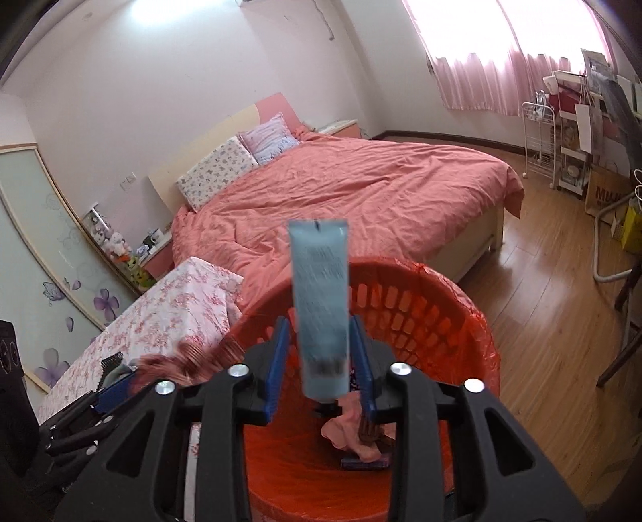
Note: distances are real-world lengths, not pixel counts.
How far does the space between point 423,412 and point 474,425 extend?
1.7cm

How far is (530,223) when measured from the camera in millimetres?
999

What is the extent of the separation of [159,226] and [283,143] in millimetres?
1415

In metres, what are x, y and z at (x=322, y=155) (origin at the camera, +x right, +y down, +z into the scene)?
(0.014, -0.706, 1.538)

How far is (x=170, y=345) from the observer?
291 mm

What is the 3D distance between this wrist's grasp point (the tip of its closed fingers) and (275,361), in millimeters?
46

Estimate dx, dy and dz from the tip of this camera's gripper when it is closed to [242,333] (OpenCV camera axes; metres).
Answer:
(-0.092, 0.049, 0.147)

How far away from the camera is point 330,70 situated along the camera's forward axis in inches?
84.78

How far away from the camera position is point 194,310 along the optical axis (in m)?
0.347

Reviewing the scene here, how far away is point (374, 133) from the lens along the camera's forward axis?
107.56 inches

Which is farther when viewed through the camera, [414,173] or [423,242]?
[414,173]

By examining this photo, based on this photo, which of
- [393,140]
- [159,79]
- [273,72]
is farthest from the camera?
[393,140]

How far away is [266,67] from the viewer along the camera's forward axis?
1.863m

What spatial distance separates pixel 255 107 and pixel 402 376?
8.178 ft

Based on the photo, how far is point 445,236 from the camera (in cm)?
65.1

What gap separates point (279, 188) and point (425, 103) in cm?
189.5

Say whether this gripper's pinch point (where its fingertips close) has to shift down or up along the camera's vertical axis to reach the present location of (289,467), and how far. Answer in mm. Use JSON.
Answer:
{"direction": "down", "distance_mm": 195}

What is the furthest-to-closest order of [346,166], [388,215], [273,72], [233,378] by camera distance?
[273,72] → [346,166] → [388,215] → [233,378]

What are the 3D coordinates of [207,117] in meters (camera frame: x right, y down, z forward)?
(-1.045, -1.339, 1.844)

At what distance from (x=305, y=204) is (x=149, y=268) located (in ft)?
5.292

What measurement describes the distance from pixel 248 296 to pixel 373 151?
1022 millimetres

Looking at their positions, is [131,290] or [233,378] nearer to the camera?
[233,378]

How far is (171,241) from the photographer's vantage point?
179.6 centimetres

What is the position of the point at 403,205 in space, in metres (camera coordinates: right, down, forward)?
(0.264, -0.177, 0.738)

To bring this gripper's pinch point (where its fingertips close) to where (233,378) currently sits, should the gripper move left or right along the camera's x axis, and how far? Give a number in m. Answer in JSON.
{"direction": "left", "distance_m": 0.030}

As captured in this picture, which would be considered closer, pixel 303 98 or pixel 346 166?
pixel 346 166

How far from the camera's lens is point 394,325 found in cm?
31.5
